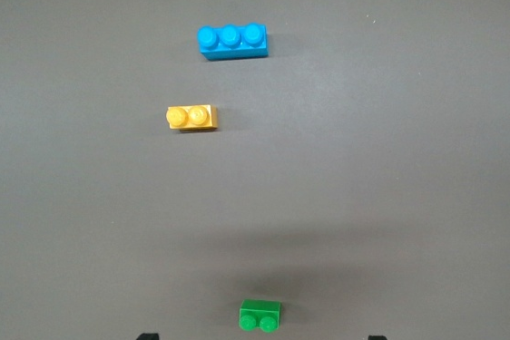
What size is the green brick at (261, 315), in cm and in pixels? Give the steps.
Actual span: about 6.3 cm
Endpoints: (239, 314), (279, 317)
Span in pixels = sqrt((279 - 239)^2 + (317 - 314)^2) = 40 px
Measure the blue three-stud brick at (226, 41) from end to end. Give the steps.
Actual span: about 9.2 cm
Endpoints: (199, 44), (266, 39)
Span in pixels = sqrt((266 - 199)^2 + (44 - 39)^2) = 67 px
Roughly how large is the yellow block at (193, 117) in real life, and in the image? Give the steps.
Actual span: about 6.9 cm
Endpoints: (167, 119), (216, 116)
Span in pixels = sqrt((216 - 167)^2 + (119 - 116)^2) = 49 px
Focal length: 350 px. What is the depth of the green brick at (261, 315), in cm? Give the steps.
Depth = focal length * actual span / span in pixels = 350 * 6.3 / 40 = 55.1 cm
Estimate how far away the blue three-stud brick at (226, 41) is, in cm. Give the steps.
Depth = focal length * actual span / span in pixels = 350 * 9.2 / 67 = 48.1 cm
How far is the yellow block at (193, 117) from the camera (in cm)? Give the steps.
Depth = focal length * actual span / span in pixels = 350 * 6.9 / 49 = 49.3 cm
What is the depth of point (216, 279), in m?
0.587
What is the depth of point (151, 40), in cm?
52.9
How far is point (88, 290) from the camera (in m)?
0.596
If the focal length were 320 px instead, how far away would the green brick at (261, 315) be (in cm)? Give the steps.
Depth = focal length * actual span / span in pixels = 320 * 6.3 / 40 = 50.4 cm
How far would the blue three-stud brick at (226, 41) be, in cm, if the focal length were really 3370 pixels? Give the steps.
Depth = focal length * actual span / span in pixels = 3370 * 9.2 / 67 = 462.7 cm
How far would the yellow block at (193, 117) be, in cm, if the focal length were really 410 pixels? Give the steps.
Depth = focal length * actual span / span in pixels = 410 * 6.9 / 49 = 57.7 cm
